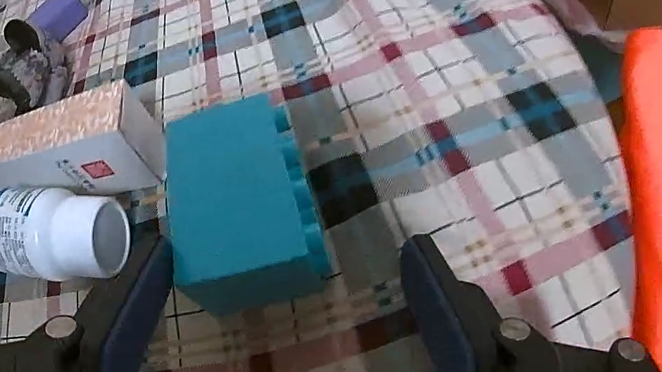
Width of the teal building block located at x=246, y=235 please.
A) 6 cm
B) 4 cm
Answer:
B
